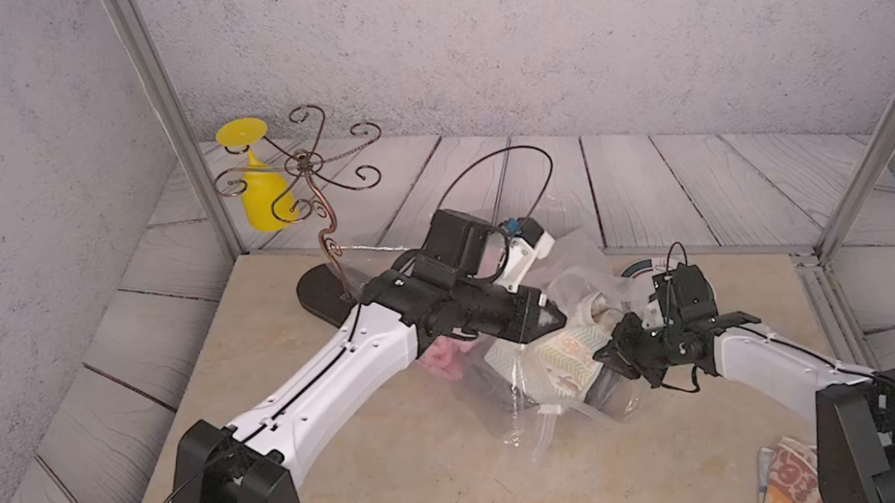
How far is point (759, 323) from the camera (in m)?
0.715
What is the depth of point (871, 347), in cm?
113.5
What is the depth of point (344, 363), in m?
0.534
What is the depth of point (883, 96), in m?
1.023
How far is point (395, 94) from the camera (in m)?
1.022
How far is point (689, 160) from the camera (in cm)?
112.1
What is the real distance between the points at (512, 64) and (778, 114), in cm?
45.9
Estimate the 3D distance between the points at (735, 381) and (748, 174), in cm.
59.1
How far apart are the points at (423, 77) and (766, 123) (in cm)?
58.6
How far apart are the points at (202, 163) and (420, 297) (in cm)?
71.1
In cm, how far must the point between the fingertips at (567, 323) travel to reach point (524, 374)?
9.6
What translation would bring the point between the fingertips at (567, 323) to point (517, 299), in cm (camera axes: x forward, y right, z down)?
-7.4, -6.5, -3.1
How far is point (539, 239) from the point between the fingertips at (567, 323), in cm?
11.8
